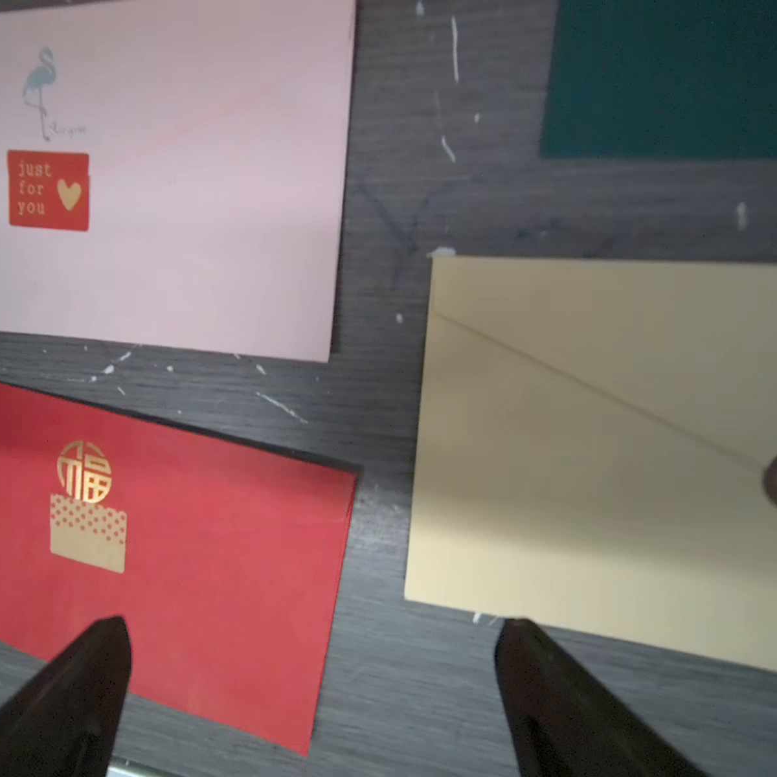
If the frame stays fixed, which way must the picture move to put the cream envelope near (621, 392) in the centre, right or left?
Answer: left
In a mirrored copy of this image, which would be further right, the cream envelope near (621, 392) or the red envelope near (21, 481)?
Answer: the red envelope
